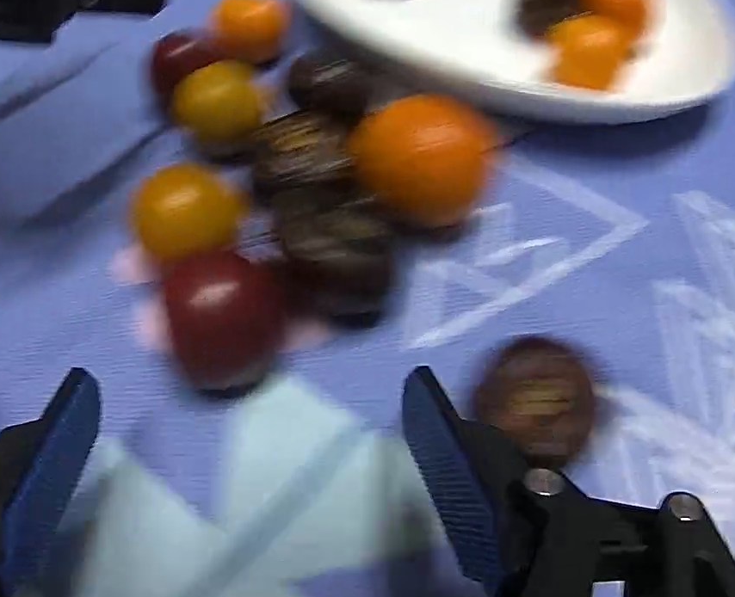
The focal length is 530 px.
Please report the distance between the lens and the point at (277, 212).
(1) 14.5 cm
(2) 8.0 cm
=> 1
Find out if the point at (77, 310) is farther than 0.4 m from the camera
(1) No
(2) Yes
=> 1
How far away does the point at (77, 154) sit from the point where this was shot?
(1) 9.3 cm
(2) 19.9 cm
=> 2
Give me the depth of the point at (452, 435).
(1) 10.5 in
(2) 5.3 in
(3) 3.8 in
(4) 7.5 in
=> 3
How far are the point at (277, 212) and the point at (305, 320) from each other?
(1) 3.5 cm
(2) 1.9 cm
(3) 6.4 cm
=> 1
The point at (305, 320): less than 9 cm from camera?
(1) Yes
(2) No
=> 2
